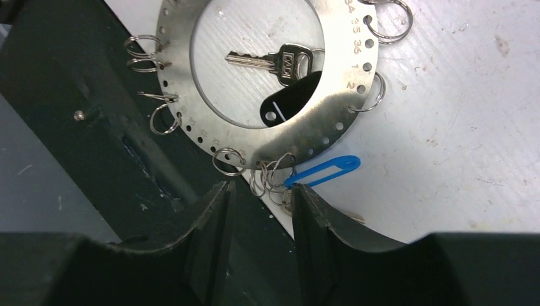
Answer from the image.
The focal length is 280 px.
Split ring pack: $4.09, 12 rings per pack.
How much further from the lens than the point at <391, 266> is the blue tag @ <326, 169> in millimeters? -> by 130 mm
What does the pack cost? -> The pack costs $4.09.
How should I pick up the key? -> Pinch it gently by its head.
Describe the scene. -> A flat metal ring with holes around it lies across a pale surface and a dark area, with several small wire rings attached. A key and a black tag are at its open centre, and a thin blue piece is near its lower edge. Two dark gripper fingers reach in from the bottom.
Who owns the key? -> Can't tell from the photo.
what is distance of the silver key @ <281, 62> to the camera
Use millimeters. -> Its depth is about 159 mm.
